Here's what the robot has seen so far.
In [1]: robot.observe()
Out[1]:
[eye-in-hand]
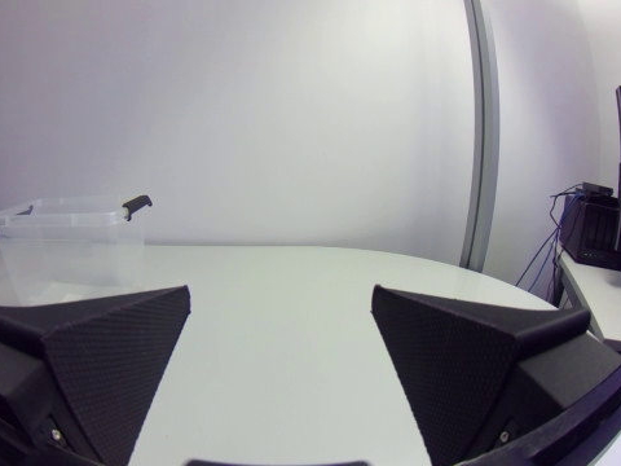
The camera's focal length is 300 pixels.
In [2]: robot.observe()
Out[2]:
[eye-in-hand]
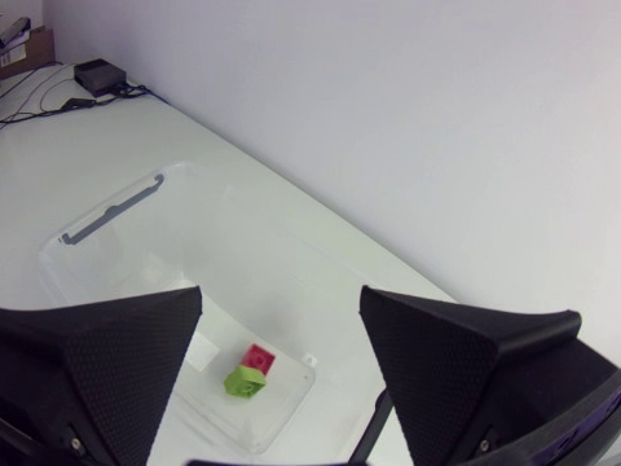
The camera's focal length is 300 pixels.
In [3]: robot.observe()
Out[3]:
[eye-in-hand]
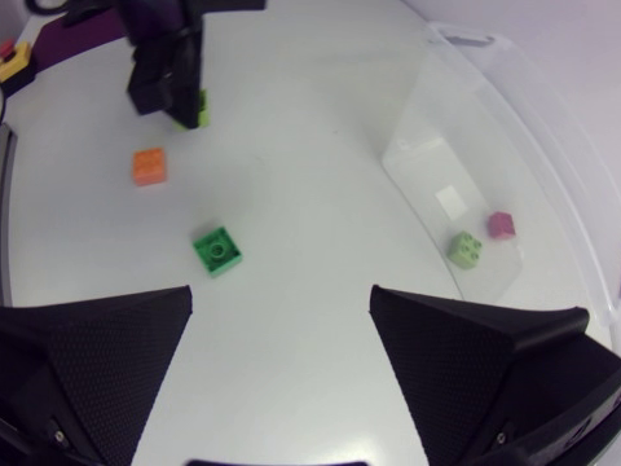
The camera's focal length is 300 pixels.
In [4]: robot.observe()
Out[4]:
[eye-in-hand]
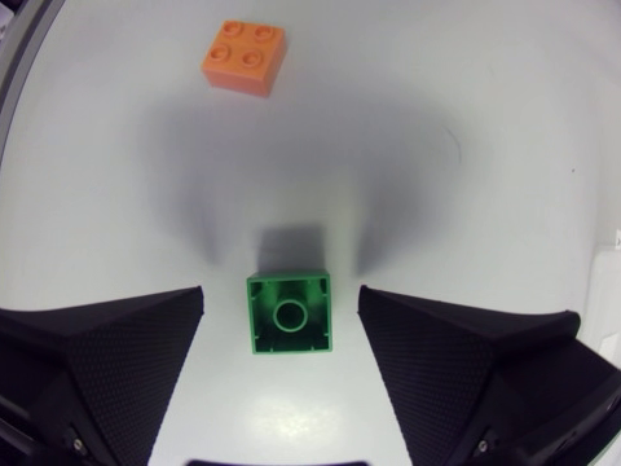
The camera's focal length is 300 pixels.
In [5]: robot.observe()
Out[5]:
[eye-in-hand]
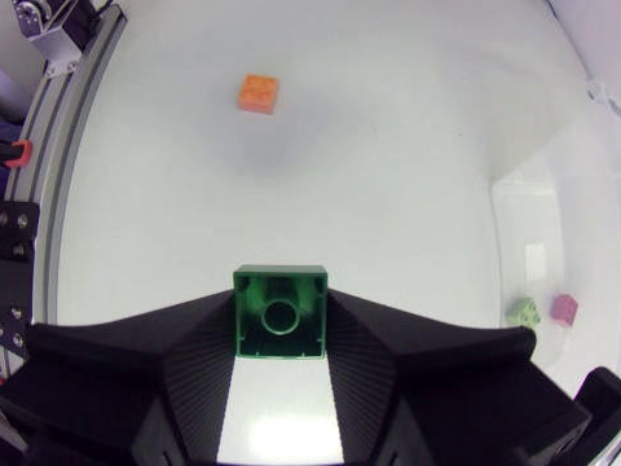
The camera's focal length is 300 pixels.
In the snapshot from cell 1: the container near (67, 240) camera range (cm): 30.7
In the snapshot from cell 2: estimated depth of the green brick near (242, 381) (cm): 28.5
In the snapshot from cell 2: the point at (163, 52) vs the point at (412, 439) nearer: point at (412, 439)
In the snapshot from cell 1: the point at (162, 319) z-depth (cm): 7.7
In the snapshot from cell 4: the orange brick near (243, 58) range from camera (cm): 11.1
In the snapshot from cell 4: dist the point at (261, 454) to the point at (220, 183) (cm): 15.1
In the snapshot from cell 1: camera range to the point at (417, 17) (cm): 70.4
